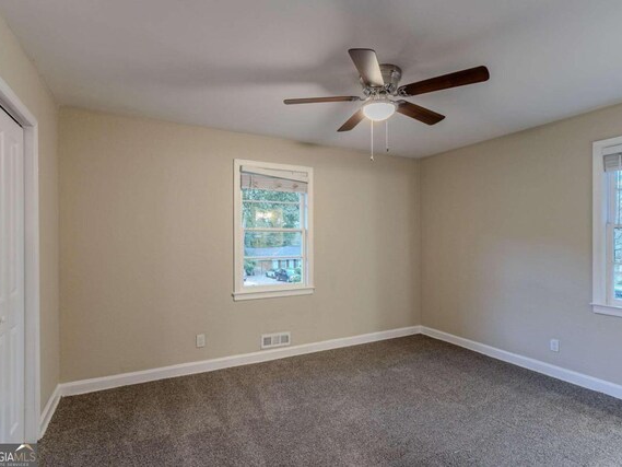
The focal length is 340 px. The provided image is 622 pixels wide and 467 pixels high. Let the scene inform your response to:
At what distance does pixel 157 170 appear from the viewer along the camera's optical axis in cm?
335

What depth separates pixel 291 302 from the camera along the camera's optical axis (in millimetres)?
4008

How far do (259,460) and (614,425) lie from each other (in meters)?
2.56

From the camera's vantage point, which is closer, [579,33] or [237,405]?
[579,33]

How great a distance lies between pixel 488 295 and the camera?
13.1 feet

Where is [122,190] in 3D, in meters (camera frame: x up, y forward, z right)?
(0.40, 3.21, -1.75)

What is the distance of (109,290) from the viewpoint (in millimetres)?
3161

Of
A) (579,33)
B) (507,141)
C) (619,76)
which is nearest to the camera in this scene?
(579,33)

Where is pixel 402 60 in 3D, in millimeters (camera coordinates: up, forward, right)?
(1125, 2211, 600)

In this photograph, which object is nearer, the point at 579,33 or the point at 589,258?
the point at 579,33

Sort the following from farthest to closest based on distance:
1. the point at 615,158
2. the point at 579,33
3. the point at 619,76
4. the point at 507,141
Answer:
the point at 507,141 > the point at 615,158 > the point at 619,76 > the point at 579,33

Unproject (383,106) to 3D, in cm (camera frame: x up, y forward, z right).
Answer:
(83, 222, 47)

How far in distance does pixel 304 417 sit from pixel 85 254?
92.8 inches

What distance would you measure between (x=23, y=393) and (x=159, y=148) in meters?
2.21

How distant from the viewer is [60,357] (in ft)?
9.78

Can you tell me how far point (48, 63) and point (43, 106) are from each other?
0.36m

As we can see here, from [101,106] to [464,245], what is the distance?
164 inches

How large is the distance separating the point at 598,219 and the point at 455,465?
2.48 metres

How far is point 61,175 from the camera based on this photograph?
118 inches

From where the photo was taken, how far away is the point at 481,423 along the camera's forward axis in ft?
8.22

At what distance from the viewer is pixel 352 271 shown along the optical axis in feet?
14.5

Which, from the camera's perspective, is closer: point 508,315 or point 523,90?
point 523,90

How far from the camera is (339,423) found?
252cm
